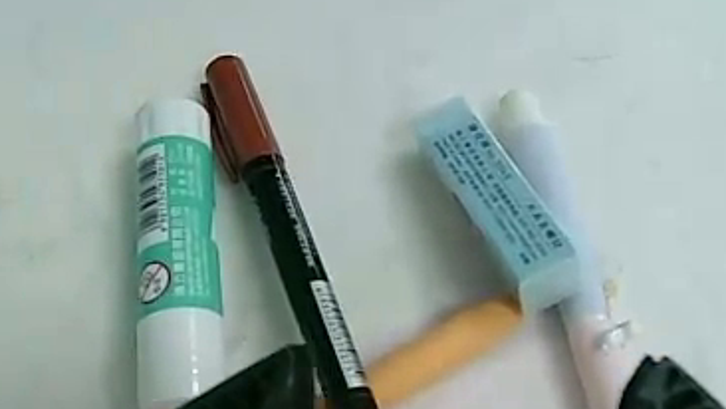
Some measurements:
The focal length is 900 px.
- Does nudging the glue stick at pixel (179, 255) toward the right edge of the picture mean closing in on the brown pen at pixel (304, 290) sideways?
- yes
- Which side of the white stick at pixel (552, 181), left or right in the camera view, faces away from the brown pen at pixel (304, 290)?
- right
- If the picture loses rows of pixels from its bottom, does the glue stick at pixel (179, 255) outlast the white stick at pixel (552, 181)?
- no
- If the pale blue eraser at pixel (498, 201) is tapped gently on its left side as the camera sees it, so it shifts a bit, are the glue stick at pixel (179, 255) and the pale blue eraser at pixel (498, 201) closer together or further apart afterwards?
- further apart
